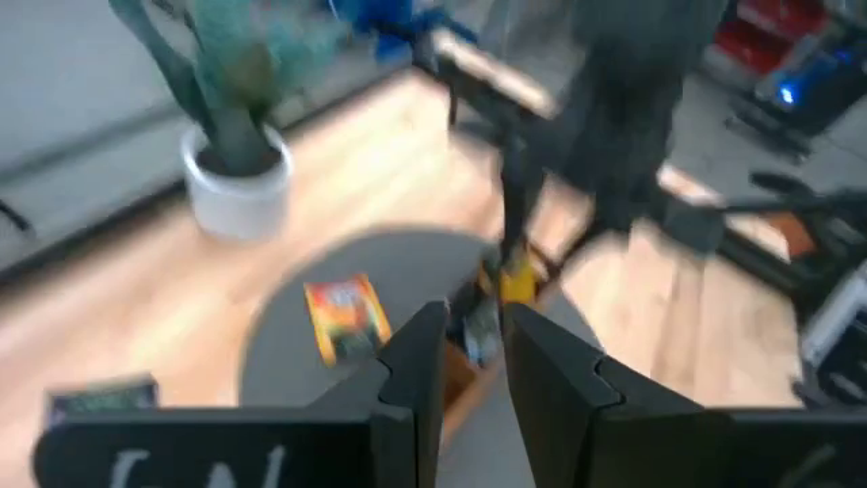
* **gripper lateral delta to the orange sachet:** 9.6 centimeters left.
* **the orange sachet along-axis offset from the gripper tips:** 27.2 centimeters.
